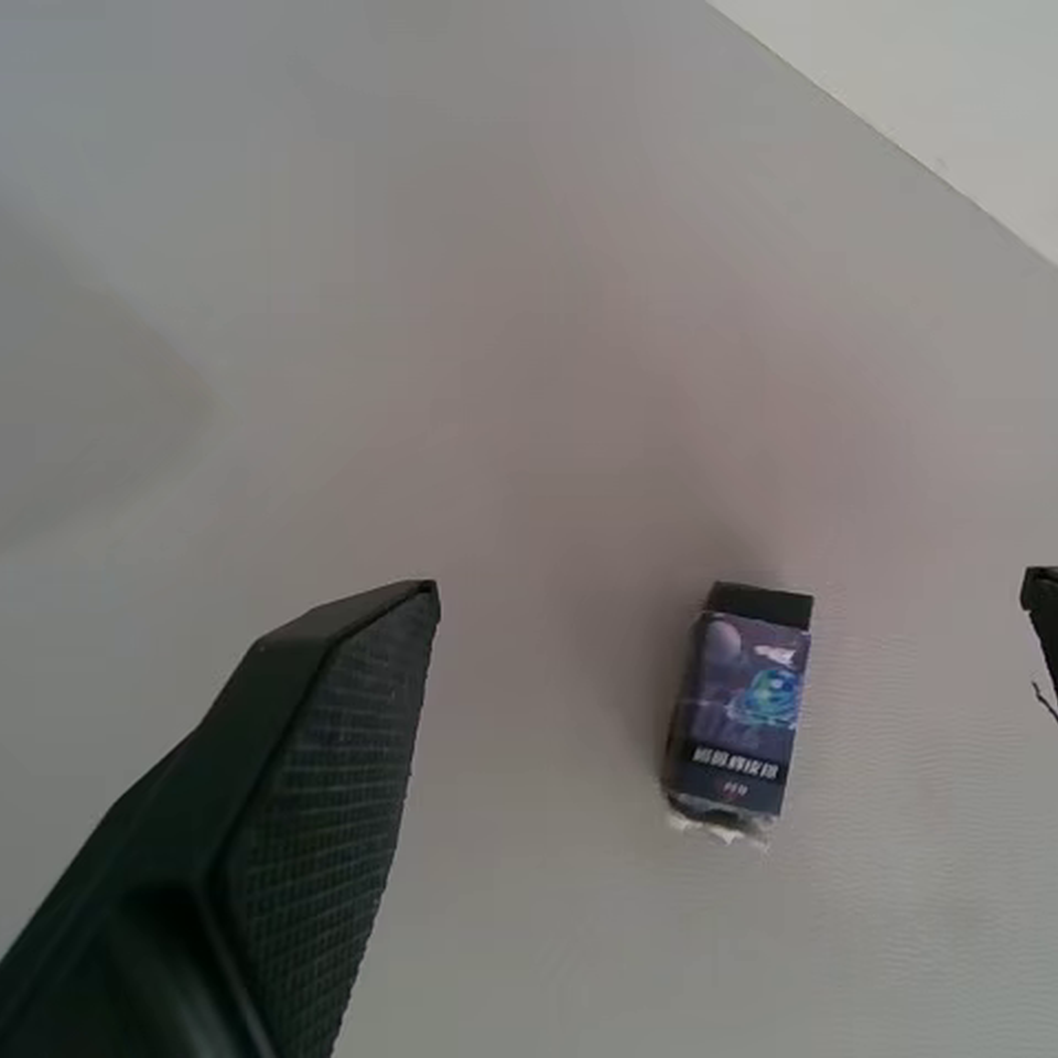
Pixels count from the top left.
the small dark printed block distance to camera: 138 millimeters.
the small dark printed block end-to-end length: 38 millimeters.
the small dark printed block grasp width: 18 millimeters.
